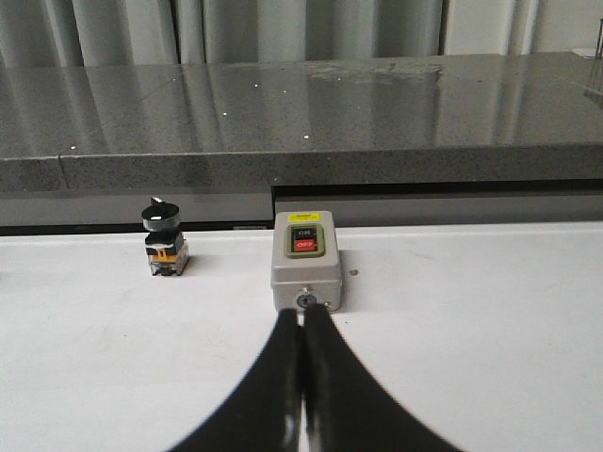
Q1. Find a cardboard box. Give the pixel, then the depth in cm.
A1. Cardboard box not found

